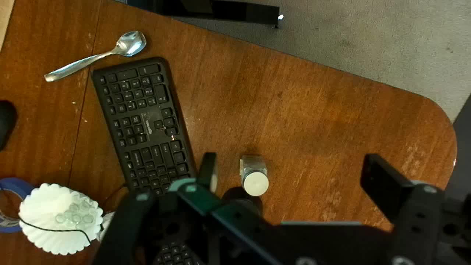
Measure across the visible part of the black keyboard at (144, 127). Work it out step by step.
Physical size ≈ 13.7 cm
Opposite edges: (111, 137), (182, 117)
Apparent size = √((182 − 111)² + (137 − 117)²) = 74 px
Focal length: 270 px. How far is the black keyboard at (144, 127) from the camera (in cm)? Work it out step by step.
Depth = focal length × physical size ÷ apparent size = 270 × 13.7 ÷ 74 = 50.0 cm
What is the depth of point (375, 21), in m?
1.254
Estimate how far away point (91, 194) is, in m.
0.555
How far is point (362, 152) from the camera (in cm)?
55.7
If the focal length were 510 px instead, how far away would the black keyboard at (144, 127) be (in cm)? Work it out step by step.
Depth = focal length × physical size ÷ apparent size = 510 × 13.7 ÷ 74 = 94.4 cm
